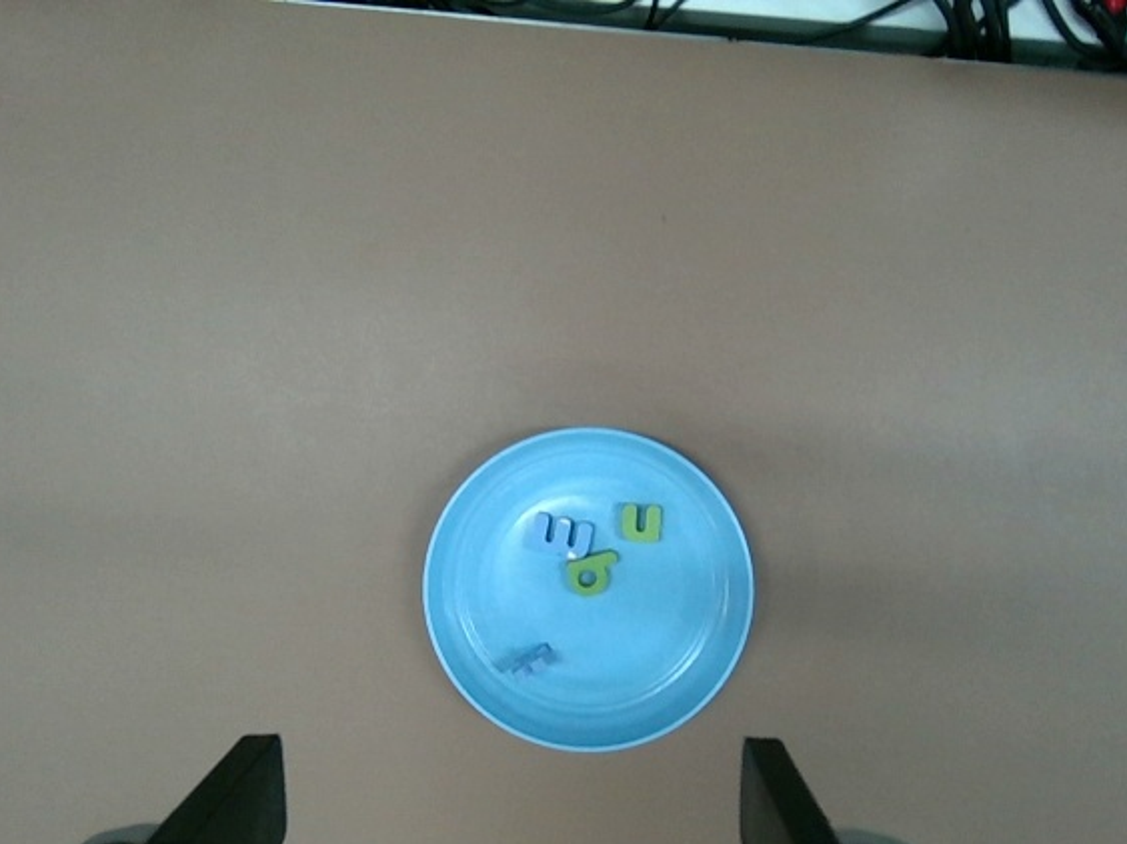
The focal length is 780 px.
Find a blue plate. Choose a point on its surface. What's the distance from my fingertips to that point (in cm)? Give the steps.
Where the fingertips would meet: at (512, 781), depth ≈ 16.4 cm
Blue plate: at (587, 611), depth ≈ 49.0 cm
Forward = object depth - fingertip depth = 49.0 - 16.4 = 32.6 cm
Right of the fingertips ≈ 2.7 cm
Down from the fingertips ≈ 1.5 cm
Straight-line distance = √(forward² + right² + down²) = √(32.6² + 2.7² + 1.5²) = 32.7 cm
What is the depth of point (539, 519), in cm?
48.2
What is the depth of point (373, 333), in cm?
48.4
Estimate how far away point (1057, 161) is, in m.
0.466
